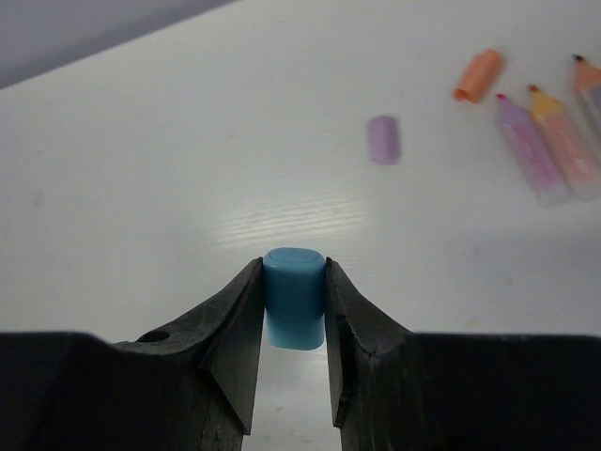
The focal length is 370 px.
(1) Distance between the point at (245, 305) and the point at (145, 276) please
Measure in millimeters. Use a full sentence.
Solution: The actual distance between the point at (245, 305) and the point at (145, 276) is close to 400mm.
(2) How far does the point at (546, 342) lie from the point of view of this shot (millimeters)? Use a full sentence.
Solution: From where the picture was taken, the point at (546, 342) is about 33mm away.
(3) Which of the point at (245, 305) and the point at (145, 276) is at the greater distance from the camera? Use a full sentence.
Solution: As for the point at (245, 305) and the point at (145, 276), the farther away is the point at (145, 276).
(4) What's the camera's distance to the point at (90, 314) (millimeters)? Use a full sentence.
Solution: As far as I can tell, the point at (90, 314) is 487mm from the camera.
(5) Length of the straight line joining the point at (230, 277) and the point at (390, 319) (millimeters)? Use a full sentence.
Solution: Between the point at (230, 277) and the point at (390, 319), the distance is 342mm.
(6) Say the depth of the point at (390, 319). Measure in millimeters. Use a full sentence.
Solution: In camera coordinates, the point at (390, 319) has a depth of 88mm.
